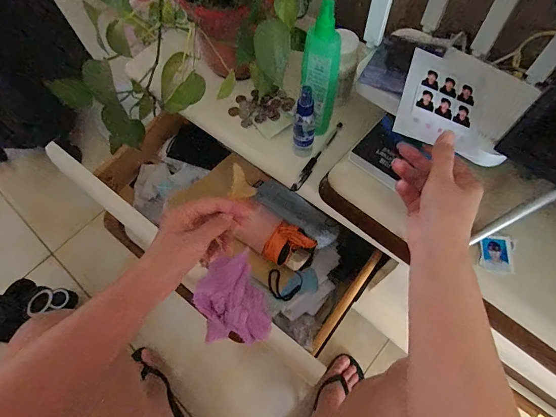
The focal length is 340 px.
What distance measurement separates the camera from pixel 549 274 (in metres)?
0.430

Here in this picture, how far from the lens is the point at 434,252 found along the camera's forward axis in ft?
1.050

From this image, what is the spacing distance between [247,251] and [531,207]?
0.354m

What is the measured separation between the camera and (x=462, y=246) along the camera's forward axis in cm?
30.7

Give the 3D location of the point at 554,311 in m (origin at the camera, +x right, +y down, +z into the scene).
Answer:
(0.341, 0.128, 0.416)

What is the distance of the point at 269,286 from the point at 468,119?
0.369 m

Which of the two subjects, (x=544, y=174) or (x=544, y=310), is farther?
(x=544, y=310)

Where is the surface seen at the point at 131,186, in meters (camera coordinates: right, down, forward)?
(-0.322, -0.047, 0.744)

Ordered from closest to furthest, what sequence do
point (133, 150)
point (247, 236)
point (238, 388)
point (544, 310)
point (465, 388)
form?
point (465, 388) < point (544, 310) < point (247, 236) < point (133, 150) < point (238, 388)

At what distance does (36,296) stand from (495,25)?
2.489 feet

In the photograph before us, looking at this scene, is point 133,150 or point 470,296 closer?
point 470,296

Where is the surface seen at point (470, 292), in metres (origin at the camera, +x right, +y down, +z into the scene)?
(0.169, 0.073, 0.295)

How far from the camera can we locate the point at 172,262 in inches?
13.58

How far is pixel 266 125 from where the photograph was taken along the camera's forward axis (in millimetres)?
547

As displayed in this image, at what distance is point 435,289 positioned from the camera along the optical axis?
0.313m

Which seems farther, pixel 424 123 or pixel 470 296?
pixel 424 123

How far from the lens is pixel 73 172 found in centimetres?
63.5

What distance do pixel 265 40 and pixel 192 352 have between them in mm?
709

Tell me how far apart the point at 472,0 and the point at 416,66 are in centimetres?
16.9

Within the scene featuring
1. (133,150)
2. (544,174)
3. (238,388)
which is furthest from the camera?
(238,388)

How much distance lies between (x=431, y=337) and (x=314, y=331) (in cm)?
24.9

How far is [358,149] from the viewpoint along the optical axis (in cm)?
43.5

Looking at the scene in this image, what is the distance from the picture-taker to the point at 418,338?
31.6 centimetres
